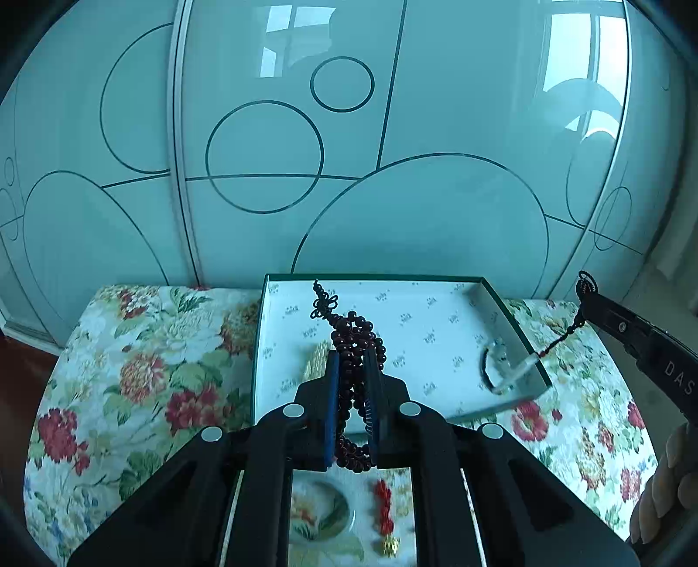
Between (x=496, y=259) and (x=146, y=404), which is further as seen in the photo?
(x=496, y=259)

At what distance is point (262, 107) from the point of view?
0.241m

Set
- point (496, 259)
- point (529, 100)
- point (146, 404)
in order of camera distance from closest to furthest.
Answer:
point (146, 404) < point (529, 100) < point (496, 259)

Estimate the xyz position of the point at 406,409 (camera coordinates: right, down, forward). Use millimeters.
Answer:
(16, 34, 72)

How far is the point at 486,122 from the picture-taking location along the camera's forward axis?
270 millimetres

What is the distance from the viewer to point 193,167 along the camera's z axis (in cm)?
27.3

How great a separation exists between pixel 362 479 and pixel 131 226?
1.497 ft

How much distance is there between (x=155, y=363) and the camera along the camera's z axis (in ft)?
0.784

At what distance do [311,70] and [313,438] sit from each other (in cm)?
32.7

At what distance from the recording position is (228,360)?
26.7cm

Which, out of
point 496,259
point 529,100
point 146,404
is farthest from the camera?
point 496,259

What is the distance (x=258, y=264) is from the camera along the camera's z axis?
38.2cm

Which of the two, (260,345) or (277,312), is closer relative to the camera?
(260,345)

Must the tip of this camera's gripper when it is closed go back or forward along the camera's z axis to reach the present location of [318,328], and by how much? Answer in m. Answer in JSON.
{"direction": "forward", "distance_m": 0.191}

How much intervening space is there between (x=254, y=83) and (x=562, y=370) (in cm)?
56.7

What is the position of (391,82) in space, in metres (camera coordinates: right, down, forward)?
(0.045, -0.241, 0.237)

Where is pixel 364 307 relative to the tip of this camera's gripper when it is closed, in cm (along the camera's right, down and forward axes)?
(1.7, -1.3, 22.9)

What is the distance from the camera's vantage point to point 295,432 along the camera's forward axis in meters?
0.067

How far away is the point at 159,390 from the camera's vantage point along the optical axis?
0.720 feet

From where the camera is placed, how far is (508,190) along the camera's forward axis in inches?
13.31

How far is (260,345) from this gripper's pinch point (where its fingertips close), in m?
0.168

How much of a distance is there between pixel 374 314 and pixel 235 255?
0.220 m

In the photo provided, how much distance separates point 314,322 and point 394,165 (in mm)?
222

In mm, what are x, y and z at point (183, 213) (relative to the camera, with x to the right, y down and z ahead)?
(-234, -109, 308)

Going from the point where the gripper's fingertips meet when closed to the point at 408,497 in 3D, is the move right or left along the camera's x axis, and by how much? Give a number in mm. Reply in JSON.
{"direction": "right", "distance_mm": 50}

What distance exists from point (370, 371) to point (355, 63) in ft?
1.018
